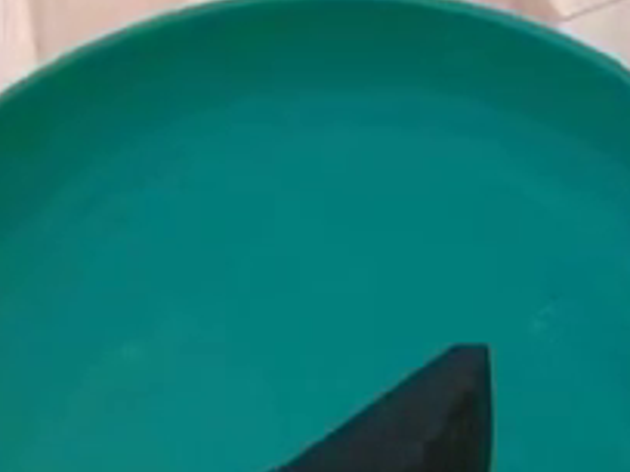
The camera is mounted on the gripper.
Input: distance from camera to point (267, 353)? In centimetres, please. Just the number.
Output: 23.6
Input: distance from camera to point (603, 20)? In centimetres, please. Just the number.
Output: 22.7
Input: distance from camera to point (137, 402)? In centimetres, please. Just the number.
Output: 24.4
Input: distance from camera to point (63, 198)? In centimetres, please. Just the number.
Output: 24.7
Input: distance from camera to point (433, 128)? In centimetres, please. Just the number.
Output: 22.2
